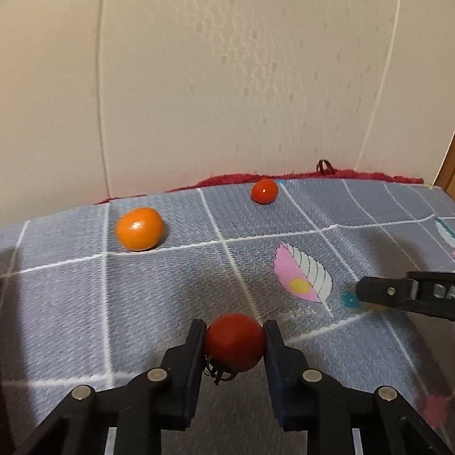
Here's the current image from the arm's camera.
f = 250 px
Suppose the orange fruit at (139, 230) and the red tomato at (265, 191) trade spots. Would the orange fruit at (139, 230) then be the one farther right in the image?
Yes
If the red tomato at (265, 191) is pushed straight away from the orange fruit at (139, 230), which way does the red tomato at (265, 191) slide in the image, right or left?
Right
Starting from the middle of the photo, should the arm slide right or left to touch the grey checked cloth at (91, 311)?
Left
